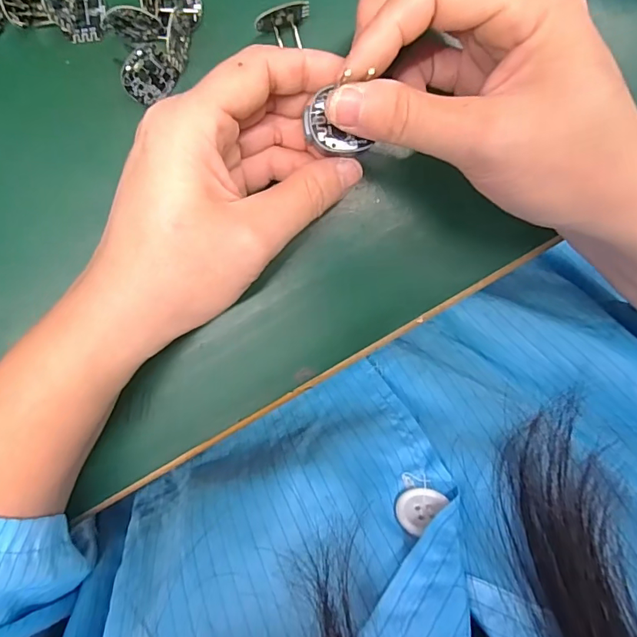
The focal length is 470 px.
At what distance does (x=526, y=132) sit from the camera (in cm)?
14.1

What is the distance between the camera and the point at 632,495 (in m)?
0.167

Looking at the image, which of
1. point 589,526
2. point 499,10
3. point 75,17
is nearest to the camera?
point 499,10

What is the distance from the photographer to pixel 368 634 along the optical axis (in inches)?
5.78

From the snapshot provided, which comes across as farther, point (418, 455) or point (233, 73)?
point (418, 455)

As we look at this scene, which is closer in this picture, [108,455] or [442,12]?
[442,12]

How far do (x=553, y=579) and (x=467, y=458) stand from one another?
4.4 cm

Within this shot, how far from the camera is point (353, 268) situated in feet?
0.800

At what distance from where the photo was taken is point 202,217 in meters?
0.144

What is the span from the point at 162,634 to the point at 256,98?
17.7cm

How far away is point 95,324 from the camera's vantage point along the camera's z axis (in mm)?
152

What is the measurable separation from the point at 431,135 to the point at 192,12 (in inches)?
4.98

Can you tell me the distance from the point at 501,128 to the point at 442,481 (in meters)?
0.128

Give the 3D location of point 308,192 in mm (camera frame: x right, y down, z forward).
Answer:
(-4, -45, 162)

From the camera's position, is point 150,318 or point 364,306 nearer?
point 150,318

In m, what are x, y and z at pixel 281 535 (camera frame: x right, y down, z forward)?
(-0.014, 0.075, 0.175)

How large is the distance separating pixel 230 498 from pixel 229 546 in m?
0.019

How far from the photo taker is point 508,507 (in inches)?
6.86

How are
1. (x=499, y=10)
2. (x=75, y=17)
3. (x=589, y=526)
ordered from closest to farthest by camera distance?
(x=499, y=10)
(x=589, y=526)
(x=75, y=17)

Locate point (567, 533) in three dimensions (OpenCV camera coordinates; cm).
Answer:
(7.8, 6.7, 16.4)

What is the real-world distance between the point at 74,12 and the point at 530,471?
0.867 ft

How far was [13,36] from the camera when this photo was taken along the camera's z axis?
191 mm

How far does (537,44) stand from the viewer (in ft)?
0.453
